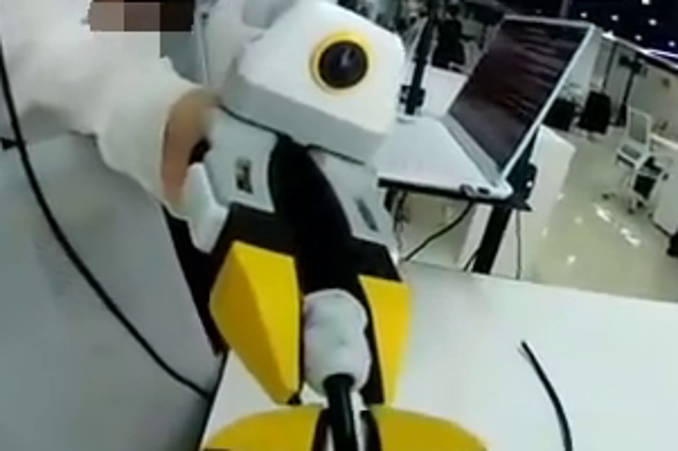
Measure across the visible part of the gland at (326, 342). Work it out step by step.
True size: about 1.8 cm
Edge pixels: (302, 342), (368, 342)
Size in the image = 368 - 302 = 66 px
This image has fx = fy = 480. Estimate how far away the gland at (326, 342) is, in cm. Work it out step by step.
Distance = focal length * true size / size in the image = 480 * 1.8 / 66 = 13.1 cm
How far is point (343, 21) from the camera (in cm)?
19.7
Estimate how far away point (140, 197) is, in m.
0.33
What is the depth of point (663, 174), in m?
3.64
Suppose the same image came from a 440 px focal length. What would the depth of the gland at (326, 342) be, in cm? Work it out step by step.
Distance = focal length * true size / size in the image = 440 * 1.8 / 66 = 12.0 cm
